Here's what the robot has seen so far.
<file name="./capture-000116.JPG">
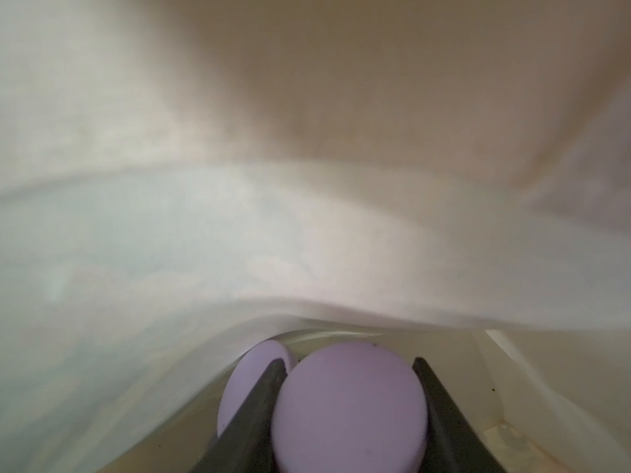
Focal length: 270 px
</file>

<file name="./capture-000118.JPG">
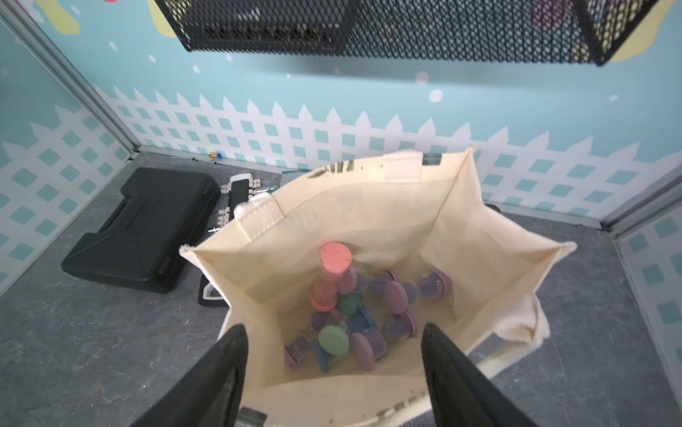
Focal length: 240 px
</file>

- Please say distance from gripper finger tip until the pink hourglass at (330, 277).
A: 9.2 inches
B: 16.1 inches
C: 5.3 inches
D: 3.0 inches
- A
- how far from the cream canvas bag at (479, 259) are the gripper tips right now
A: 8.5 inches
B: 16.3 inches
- A
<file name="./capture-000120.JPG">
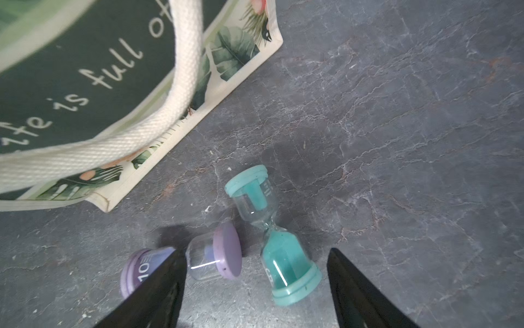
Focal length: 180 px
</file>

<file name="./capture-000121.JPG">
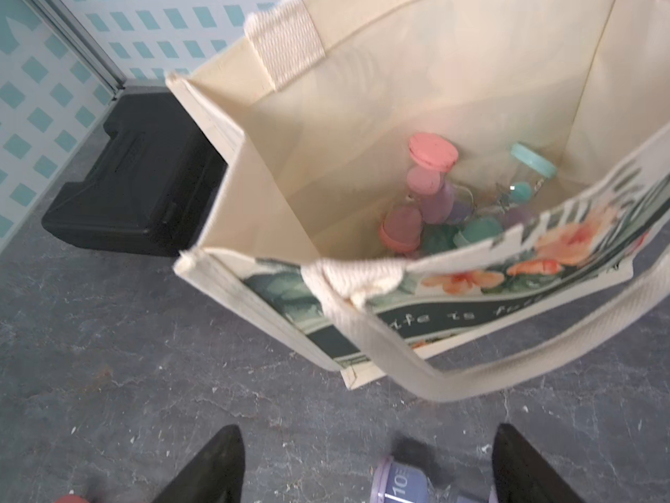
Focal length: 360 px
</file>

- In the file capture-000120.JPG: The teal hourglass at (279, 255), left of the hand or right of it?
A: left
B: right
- B
